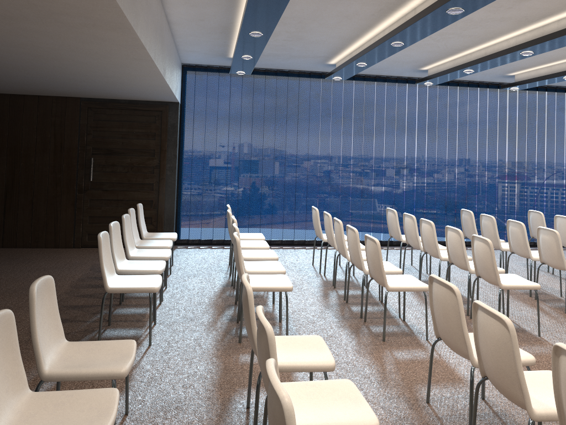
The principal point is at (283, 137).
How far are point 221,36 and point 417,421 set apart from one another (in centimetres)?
482

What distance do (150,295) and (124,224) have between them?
140cm

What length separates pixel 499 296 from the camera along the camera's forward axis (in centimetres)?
457

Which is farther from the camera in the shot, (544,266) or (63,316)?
(544,266)

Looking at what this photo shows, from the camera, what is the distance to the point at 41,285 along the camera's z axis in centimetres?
272

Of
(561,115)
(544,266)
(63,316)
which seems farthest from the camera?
(561,115)

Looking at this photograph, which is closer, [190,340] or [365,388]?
[365,388]

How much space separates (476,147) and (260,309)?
792 centimetres

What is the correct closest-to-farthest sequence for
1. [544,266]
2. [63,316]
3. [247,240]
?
1. [63,316]
2. [247,240]
3. [544,266]

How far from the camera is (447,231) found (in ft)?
18.1

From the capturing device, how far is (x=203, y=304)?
5.20 metres

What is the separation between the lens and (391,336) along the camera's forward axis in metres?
4.45

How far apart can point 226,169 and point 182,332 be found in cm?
431

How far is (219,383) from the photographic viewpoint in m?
3.44

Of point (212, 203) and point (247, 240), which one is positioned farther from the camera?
point (212, 203)

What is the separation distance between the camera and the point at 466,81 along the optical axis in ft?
30.6

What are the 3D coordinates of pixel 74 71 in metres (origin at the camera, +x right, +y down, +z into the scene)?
(-2.26, -0.72, 5.27)

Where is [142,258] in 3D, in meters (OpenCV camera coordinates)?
(-1.53, 1.32, 5.29)

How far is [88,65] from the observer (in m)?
4.82

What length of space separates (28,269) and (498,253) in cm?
759

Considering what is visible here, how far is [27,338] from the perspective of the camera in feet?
13.5

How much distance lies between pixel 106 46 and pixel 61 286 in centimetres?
328

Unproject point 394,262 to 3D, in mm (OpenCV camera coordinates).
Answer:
(1761, 1965, 7660)
